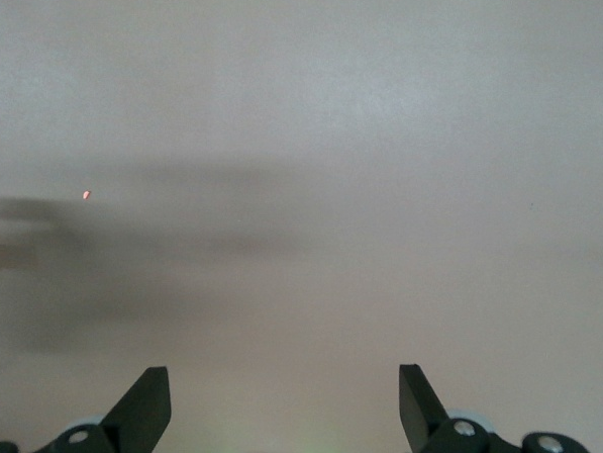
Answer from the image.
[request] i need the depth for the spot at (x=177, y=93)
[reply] 531 mm
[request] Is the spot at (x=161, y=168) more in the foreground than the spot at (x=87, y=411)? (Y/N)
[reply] Y
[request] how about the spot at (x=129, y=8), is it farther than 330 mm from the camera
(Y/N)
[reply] Y
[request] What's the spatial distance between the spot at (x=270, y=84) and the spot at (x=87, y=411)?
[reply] 608 mm
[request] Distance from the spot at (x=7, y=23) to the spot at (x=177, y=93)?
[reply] 226 mm
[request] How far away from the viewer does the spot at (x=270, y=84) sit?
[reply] 527 mm
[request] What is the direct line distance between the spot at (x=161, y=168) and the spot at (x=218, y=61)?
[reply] 167 mm
